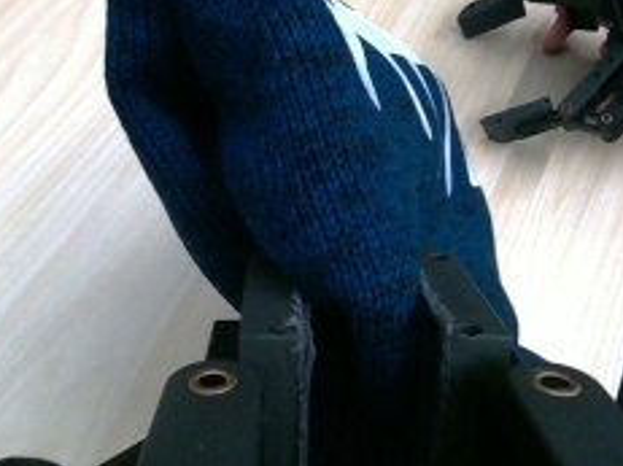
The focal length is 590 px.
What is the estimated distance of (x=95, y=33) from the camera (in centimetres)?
33.8

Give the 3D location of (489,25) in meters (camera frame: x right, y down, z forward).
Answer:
(0.115, -0.135, 0.387)

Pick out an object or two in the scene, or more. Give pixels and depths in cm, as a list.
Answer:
- dark blue knit garment [319,184]: 8.5 cm

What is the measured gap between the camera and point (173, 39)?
0.095 metres

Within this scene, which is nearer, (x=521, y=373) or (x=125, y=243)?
(x=521, y=373)

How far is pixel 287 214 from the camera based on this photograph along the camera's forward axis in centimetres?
8.6

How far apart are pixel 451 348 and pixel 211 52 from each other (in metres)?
0.056

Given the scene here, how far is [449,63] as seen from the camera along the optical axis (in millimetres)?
389

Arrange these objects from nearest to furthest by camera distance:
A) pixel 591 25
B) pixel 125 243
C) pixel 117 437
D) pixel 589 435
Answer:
1. pixel 589 435
2. pixel 117 437
3. pixel 125 243
4. pixel 591 25

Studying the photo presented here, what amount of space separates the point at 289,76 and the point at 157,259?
8.72 inches

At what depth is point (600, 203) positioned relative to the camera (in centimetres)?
36.5

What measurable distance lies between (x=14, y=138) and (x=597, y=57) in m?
0.379

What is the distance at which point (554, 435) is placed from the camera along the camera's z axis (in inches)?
2.45

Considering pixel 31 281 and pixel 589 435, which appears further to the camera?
pixel 31 281

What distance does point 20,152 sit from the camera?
0.979 ft

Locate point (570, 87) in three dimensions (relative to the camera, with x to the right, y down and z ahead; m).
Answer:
(0.174, -0.098, 0.402)

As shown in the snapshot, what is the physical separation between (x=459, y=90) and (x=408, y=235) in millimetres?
317

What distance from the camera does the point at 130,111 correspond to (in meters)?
0.098
